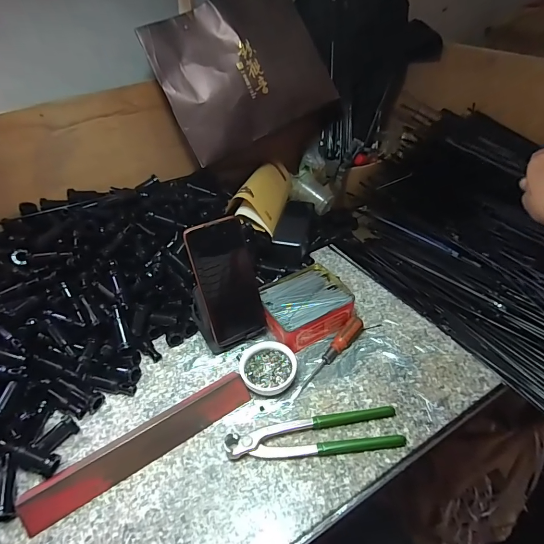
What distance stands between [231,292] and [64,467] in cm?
58.0

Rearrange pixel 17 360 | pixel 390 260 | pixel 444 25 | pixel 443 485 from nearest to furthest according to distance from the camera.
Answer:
pixel 17 360 < pixel 390 260 < pixel 443 485 < pixel 444 25

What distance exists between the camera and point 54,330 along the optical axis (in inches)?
20.02

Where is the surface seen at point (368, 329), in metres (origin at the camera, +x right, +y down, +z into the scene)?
(0.143, 0.086, 0.552)

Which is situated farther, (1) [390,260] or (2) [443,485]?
(2) [443,485]

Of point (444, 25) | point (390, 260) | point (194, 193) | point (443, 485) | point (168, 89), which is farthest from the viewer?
point (444, 25)

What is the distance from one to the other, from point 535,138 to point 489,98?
10.6 cm

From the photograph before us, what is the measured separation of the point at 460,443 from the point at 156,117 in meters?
0.94

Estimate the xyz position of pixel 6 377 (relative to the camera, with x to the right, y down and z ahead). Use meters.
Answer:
(-0.321, 0.128, 0.449)

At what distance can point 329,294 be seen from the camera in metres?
0.56

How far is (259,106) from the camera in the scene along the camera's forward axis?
0.63m

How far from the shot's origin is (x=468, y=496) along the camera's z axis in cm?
82.4

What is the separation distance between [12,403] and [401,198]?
0.68m

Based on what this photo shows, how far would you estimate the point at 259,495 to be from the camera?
0.40 m

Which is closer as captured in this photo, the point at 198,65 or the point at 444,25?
the point at 198,65

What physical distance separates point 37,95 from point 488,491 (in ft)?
3.88

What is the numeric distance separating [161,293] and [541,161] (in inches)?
20.56

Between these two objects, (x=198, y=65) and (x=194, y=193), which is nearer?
(x=198, y=65)

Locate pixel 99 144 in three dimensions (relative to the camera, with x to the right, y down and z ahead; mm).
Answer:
(-293, -217, 634)

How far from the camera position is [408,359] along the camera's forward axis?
51.0cm

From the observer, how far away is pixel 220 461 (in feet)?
1.39

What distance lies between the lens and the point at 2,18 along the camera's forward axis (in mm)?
573

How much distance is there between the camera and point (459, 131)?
735 mm
